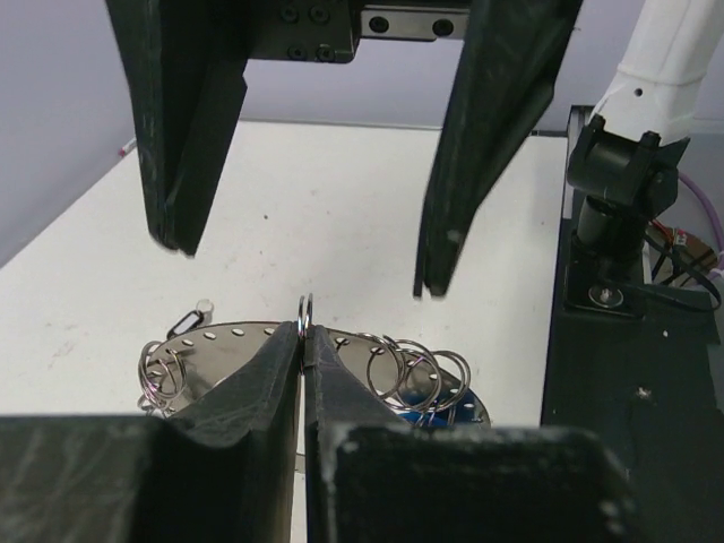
How far away does the spot at pixel x=557, y=286 sit from the point where this was shot? I need it in cm. Just the number.
Answer: 52.0
closer one? the spot at pixel x=2, y=334 / the spot at pixel x=645, y=105
Answer: spot at pixel x=645, y=105
Depth estimate for the spot at pixel x=316, y=393, please. I need it in cm. Just the number.
Answer: 8.9
How far is the spot at pixel x=367, y=224 to the spot at pixel x=695, y=439? I need it in cm. Just the number.
Answer: 39.1
How far from the camera would you say the spot at pixel x=695, y=439 is? I need it in cm. Just the number.
Answer: 39.5
How far are the spot at pixel x=16, y=71 and the spot at pixel x=645, y=105 from each other? I need it in cm. Just the number.
Answer: 78.1
